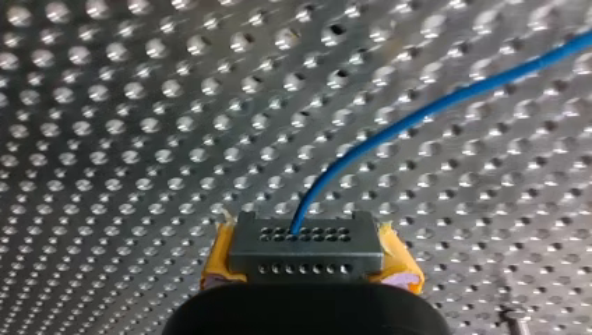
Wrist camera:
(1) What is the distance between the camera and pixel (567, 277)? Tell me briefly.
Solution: Around 0.249 metres.
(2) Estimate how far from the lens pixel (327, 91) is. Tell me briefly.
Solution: I'd say 0.193 metres.
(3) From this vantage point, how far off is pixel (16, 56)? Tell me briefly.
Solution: I'd estimate 0.204 metres.
